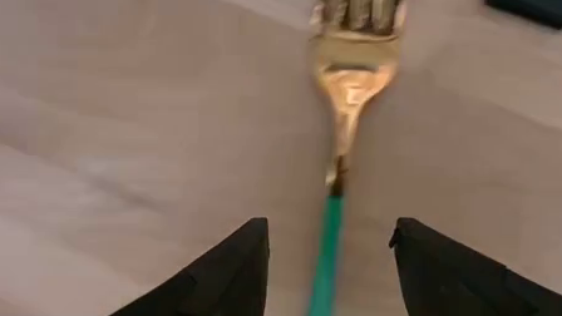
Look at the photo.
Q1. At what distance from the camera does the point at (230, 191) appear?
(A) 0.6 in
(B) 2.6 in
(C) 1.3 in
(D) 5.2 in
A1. D

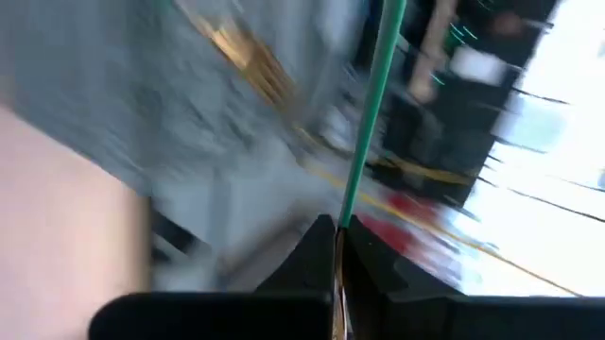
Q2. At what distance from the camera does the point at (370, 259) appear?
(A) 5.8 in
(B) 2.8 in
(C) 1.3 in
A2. B

